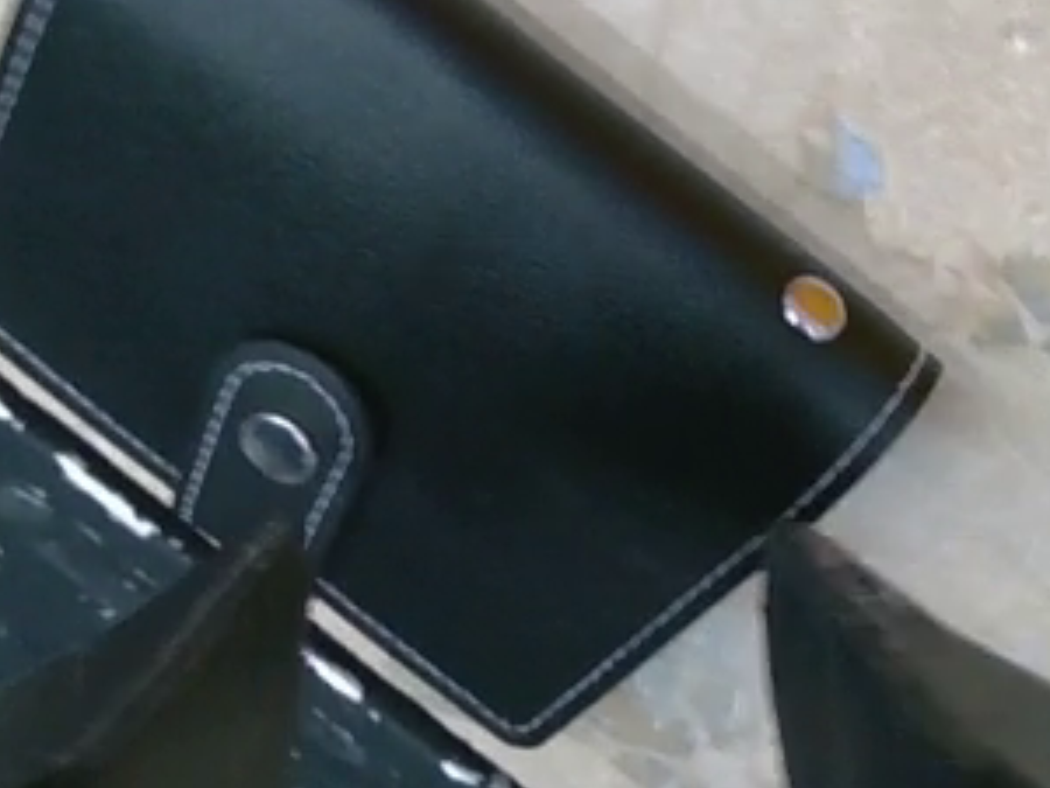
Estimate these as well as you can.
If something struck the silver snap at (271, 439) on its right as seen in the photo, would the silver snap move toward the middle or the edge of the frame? the edge
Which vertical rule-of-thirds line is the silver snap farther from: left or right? right
